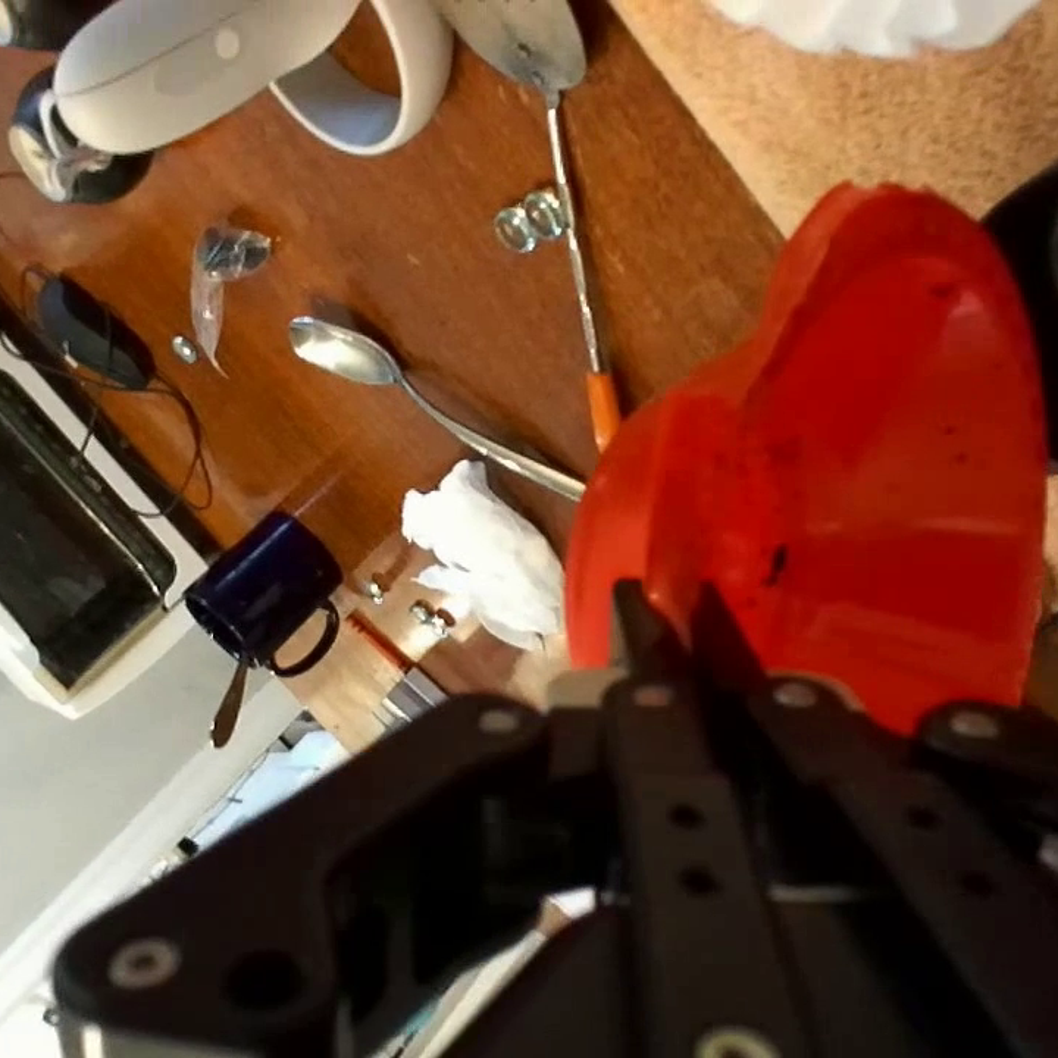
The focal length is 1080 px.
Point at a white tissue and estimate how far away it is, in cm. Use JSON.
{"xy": [503, 570], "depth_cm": 60.7}
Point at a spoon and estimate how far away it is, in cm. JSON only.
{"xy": [332, 347], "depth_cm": 57.1}
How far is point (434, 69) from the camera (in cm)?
38.1
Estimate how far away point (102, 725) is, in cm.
191.6
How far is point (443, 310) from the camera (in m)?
0.511
